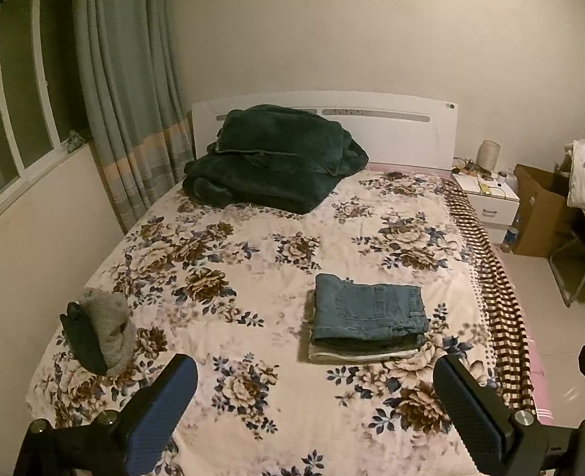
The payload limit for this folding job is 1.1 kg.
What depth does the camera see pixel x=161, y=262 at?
1.063 metres
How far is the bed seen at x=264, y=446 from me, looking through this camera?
0.531 metres
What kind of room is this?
It is a bedroom.
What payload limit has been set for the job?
1.1 kg
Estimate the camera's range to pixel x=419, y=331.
0.624 metres
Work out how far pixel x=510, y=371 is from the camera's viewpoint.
0.558 metres
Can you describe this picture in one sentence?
A bedroom is seen with dark gripper fingers at the bottom edge, facing a bed with a floral cover that has folded denim, a dark green bundle of fabric and a smaller grey and dark cloth item on it.
